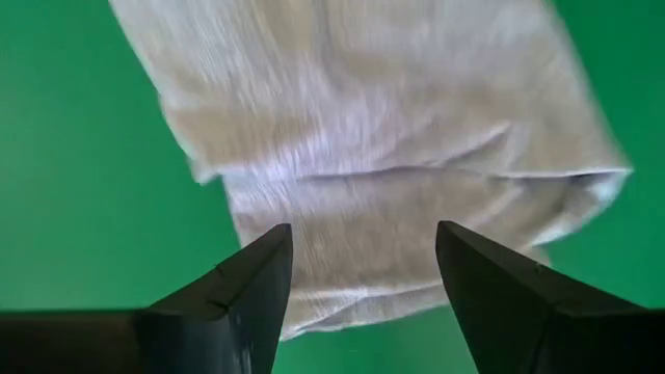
Distance of pixel x=556, y=159 from the lens?

16.3 cm

How far off is pixel x=590, y=64 from pixel x=497, y=352?

16.9 cm

Length of the straight line joining pixel x=556, y=159 and pixel x=503, y=19?

7.4 cm

Checking: how far is pixel x=494, y=340 from my camera right now?

7.6 cm

Is it the case that pixel x=562, y=236 lies farther from the camera than pixel x=497, y=352?

Yes

